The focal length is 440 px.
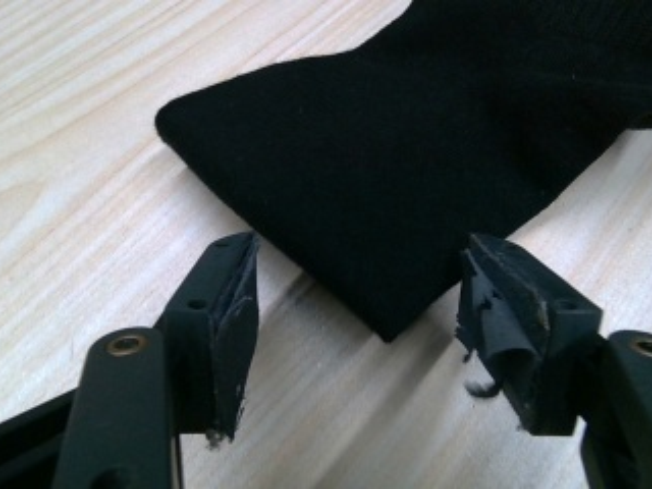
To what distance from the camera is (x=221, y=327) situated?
2.81 inches

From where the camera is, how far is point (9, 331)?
0.377ft

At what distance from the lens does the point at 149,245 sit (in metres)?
0.125

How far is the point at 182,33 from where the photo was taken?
0.164m

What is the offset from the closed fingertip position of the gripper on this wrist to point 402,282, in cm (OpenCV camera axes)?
(0.7, 0.1, -1.9)

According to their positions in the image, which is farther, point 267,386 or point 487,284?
point 267,386

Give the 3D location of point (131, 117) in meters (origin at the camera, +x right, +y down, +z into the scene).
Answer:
(-0.065, -0.042, 0.146)

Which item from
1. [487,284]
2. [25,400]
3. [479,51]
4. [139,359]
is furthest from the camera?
[479,51]

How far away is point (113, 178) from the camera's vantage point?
13.6cm

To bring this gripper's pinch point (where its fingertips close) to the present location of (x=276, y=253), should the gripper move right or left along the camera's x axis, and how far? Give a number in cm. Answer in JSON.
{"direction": "left", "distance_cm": 2.3}

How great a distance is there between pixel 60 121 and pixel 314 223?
0.105 meters

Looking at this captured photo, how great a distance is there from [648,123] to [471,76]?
1.85 inches

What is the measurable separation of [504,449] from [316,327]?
52 mm

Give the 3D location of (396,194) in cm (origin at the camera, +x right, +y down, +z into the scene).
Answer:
(1.6, -1.2, 10.3)

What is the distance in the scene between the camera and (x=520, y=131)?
117mm

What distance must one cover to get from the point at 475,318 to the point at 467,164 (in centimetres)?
4.2

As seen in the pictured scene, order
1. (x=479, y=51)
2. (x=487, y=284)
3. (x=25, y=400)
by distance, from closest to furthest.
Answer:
1. (x=487, y=284)
2. (x=25, y=400)
3. (x=479, y=51)

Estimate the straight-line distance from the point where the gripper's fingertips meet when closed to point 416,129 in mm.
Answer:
40

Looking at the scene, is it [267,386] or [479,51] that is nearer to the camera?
[267,386]

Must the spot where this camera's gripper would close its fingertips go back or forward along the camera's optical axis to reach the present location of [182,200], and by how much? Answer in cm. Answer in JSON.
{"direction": "forward", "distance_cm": 1.8}

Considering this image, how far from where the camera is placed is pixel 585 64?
0.122m

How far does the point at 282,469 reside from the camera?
10.0cm

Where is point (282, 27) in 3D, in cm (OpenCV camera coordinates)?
(-1.6, -8.1, 16.4)

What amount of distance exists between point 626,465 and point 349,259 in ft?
0.188

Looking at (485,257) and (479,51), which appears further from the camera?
(479,51)

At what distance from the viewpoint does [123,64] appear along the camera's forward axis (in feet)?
0.515

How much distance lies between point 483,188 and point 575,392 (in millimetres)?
54
